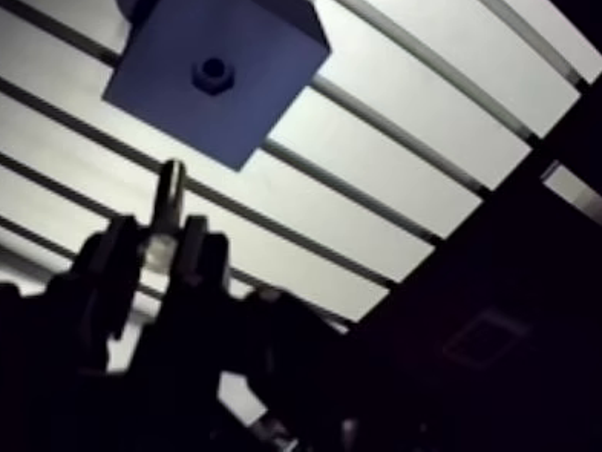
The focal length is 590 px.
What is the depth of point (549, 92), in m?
0.34
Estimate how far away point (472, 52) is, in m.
0.32
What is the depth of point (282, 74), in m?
0.25
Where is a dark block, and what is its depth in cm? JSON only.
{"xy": [225, 52], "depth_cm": 24.5}
